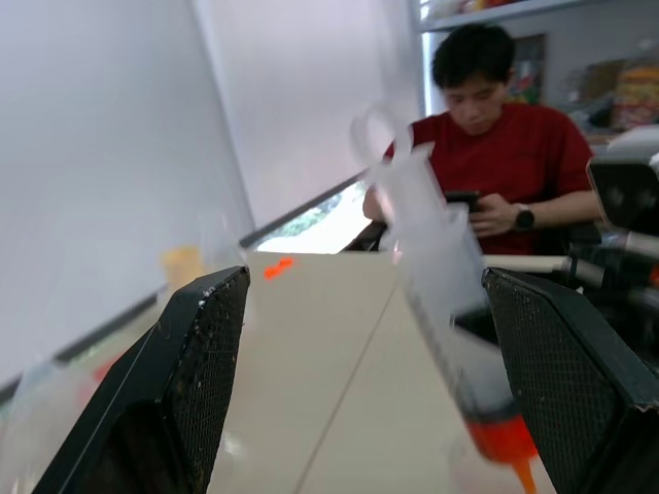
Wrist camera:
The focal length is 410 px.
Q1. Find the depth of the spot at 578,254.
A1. Around 19.4 cm.

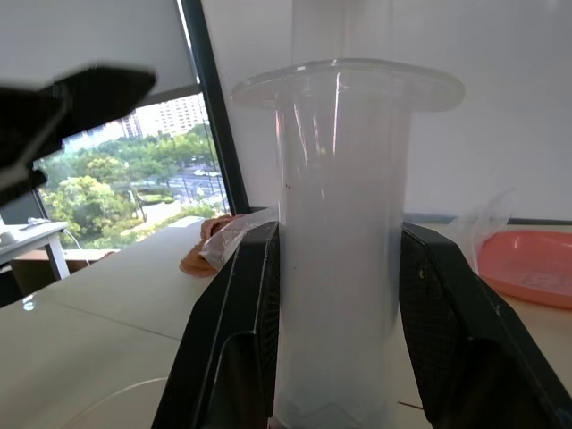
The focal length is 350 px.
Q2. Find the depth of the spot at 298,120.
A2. Around 8.4 cm.

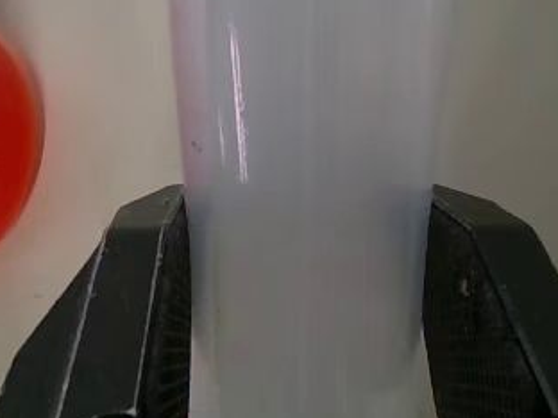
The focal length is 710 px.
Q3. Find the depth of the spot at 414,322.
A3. Around 8.8 cm.

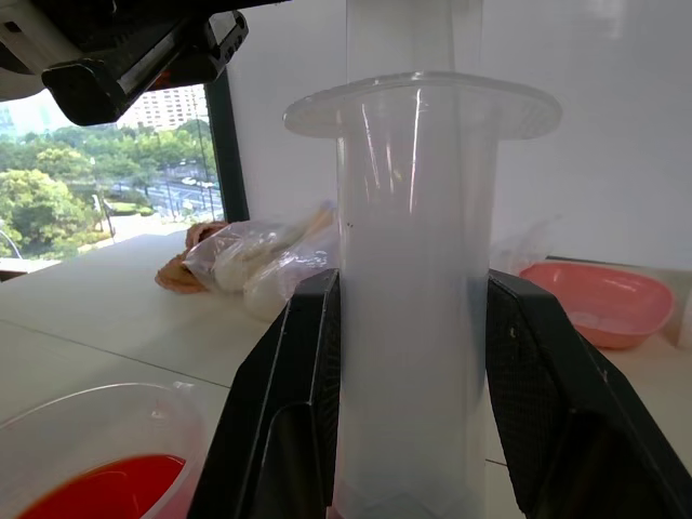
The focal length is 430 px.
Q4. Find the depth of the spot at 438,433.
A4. Around 9.0 cm.

